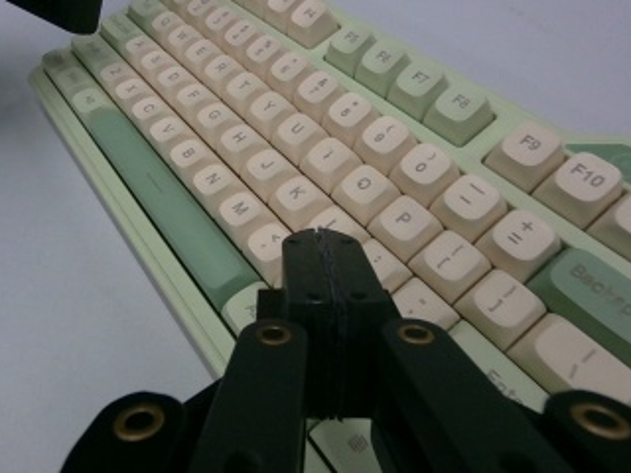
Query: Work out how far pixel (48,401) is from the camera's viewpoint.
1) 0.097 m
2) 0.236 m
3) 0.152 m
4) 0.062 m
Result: 3)
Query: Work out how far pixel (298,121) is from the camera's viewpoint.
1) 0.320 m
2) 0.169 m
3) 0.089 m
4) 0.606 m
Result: 2)
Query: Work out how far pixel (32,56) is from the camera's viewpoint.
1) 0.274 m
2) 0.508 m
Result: 1)
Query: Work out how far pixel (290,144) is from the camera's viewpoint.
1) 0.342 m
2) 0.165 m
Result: 2)
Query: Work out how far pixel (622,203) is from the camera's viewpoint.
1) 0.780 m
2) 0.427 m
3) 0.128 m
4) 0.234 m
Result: 3)
